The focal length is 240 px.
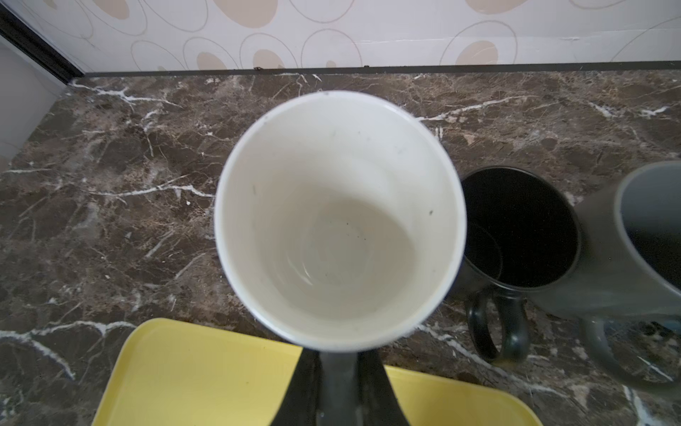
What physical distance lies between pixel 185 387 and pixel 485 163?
0.39 metres

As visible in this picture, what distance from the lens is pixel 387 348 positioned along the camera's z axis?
0.724 feet

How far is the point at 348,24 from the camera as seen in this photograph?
34.6 cm

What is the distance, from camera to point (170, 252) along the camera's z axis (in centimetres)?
28.9

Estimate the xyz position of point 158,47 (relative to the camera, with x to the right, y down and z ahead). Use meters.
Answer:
(-0.322, -0.271, 0.421)

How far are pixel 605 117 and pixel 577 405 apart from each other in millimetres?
290

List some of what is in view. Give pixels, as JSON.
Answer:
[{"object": "white mug", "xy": [338, 221]}]

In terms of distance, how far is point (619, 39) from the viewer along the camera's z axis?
0.31 m

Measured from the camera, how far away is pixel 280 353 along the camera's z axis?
227mm

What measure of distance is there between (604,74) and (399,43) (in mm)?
262

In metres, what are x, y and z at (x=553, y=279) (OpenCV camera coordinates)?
(0.131, 0.039, 0.146)

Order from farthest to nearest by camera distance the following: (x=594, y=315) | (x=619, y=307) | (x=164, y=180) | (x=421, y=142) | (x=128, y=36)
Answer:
(x=128, y=36) → (x=164, y=180) → (x=594, y=315) → (x=619, y=307) → (x=421, y=142)

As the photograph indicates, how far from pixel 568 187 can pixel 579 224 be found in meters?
0.14

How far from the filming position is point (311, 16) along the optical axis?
0.34 meters

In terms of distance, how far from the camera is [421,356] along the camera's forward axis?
0.704ft

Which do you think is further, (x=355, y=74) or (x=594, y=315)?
(x=355, y=74)

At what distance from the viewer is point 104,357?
25.3 centimetres

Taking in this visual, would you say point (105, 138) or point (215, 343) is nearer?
point (215, 343)
